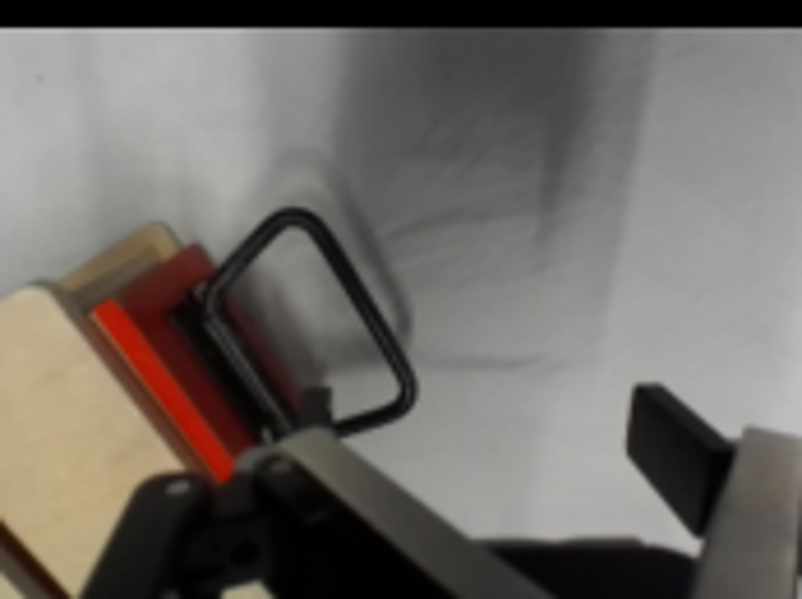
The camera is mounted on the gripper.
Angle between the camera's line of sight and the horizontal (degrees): 72
